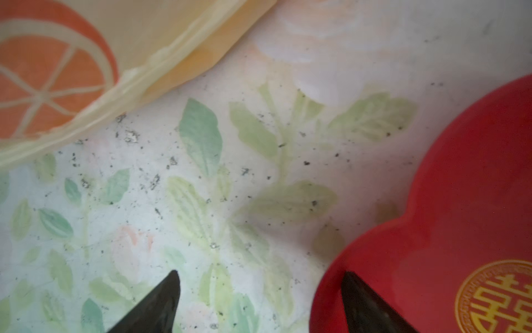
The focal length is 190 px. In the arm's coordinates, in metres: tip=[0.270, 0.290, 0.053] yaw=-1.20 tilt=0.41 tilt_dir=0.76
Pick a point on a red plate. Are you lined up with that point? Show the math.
Red plate: at (446, 261)
Going straight down, the gripper lands at: (268, 245)
Gap right in the picture ≈ 0.103 m
Gap up in the picture ≈ 0.004 m
Picture right, in the arm's axes = (cos(yaw), sin(yaw)) = (cos(-1.20), sin(-1.20)) = (0.362, -0.932)
Picture up, in the arm's axes = (-sin(yaw), cos(yaw)) = (0.932, 0.362)
Move = gap right × picture right + gap up × picture up = 0.103 × (0.362, -0.932) + 0.004 × (0.932, 0.362) = (0.041, -0.095) m
Target = tip + move = (0.270, 0.290) + (0.041, -0.095) = (0.311, 0.195) m
Length of the move = √(0.041² + (-0.095)²) = 0.103 m
Lined up (within 0.02 m)? 0.103 ≥ 0.02, so no
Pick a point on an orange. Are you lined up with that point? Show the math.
Orange: at (58, 63)
Going straight down, the gripper lands at: (268, 245)
Gap right in the picture ≈ -0.058 m
Gap up in the picture ≈ 0.087 m
Picture right, in the arm's axes = (cos(yaw), sin(yaw)) = (cos(-1.20), sin(-1.20)) = (0.362, -0.932)
Picture up, in the arm's axes = (-sin(yaw), cos(yaw)) = (0.932, 0.362)
Move = gap right × picture right + gap up × picture up = -0.058 × (0.362, -0.932) + 0.087 × (0.932, 0.362) = (0.060, 0.086) m
Target = tip + move = (0.270, 0.290) + (0.060, 0.086) = (0.330, 0.376) m
Length of the move = √(0.060² + 0.086²) = 0.105 m
Lined up (within 0.02 m)? 0.105 ≥ 0.02, so no
